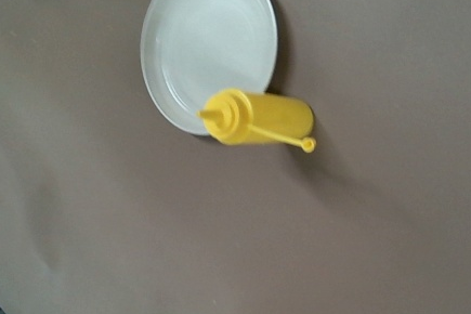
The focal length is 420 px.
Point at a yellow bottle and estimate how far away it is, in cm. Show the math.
Location: (237, 116)
Endpoints: (255, 143), (260, 94)
Span in the image = √((260 − 255)² + (143 − 94)²) = 49 px
Physical span ≈ 4.4 cm
Distance from the camera = focal length × physical span / span in the image = 420 × 4.4 / 49 = 37.7 cm
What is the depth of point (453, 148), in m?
0.397
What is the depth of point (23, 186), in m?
0.791
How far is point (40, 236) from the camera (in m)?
0.789
